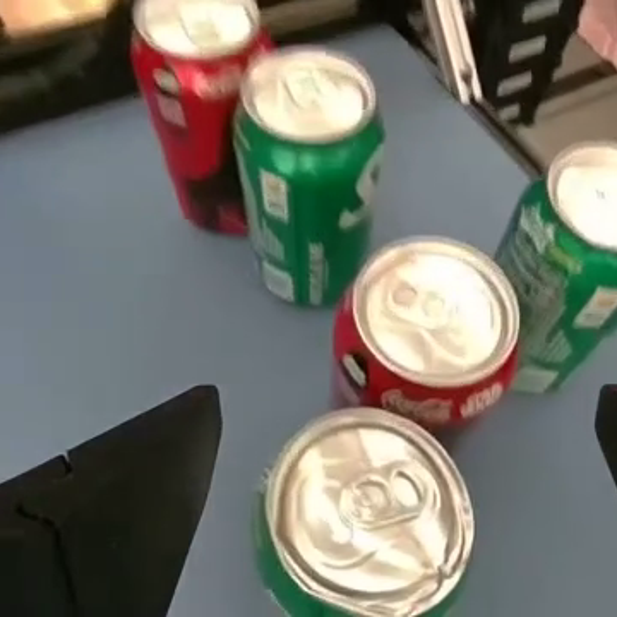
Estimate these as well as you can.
aim check on the cans, tolerance 0.031 m
Reply YES or NO.
YES
How far does the TCP still need to travel forward to reach the level of the cans? In m, please.
0.062 m
